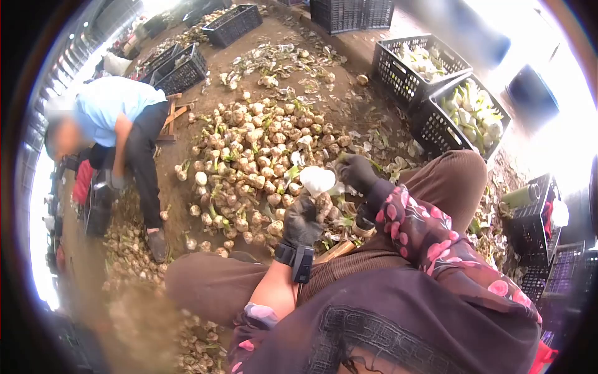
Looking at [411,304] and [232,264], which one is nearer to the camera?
[411,304]

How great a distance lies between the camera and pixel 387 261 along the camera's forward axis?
329 mm

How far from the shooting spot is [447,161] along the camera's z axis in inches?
14.24

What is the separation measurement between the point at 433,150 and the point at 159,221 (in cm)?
138.4

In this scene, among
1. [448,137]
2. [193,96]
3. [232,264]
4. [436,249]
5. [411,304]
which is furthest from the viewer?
[193,96]

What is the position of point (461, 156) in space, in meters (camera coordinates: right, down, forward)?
(0.346, -0.086, 0.340)

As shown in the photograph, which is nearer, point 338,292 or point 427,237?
point 338,292

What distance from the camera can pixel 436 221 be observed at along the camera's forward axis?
1.004 feet

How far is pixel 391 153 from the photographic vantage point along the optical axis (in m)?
0.772

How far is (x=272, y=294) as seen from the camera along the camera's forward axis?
0.317 m

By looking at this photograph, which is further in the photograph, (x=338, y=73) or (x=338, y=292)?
(x=338, y=73)

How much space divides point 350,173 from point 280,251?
0.231m

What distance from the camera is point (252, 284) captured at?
0.361 metres

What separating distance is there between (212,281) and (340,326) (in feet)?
0.882

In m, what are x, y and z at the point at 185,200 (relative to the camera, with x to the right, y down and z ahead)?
(-0.656, 0.040, 0.833)

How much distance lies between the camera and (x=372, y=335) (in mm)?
147

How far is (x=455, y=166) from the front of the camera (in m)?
0.340

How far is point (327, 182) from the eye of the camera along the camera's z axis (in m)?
0.346

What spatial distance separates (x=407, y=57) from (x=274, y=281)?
959 mm

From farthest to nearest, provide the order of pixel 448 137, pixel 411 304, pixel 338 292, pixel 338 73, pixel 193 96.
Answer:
pixel 193 96
pixel 338 73
pixel 448 137
pixel 338 292
pixel 411 304

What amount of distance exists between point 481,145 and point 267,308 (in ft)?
3.006

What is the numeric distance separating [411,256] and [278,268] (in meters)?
0.257

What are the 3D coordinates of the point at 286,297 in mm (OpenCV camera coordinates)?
(-48, 194, 318)
